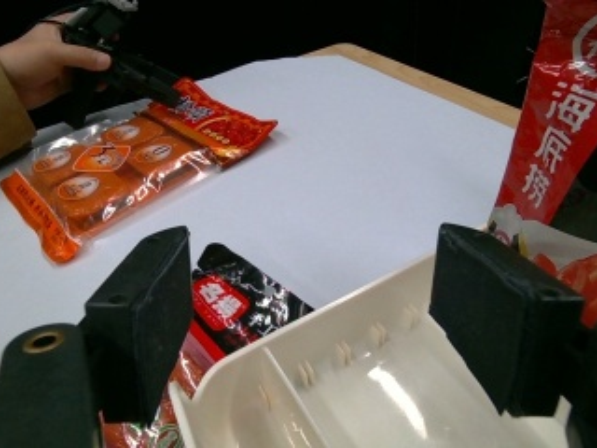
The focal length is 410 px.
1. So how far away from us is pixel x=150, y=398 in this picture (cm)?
7.0 centimeters.
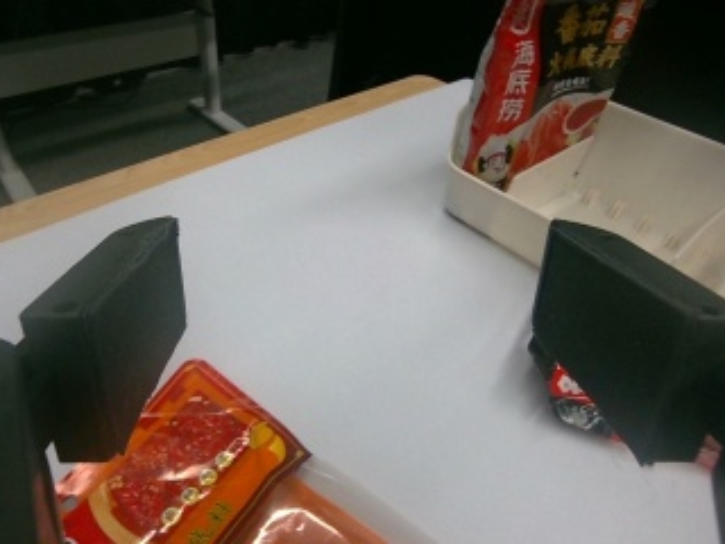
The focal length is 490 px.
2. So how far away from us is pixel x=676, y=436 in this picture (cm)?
7.8 centimeters.
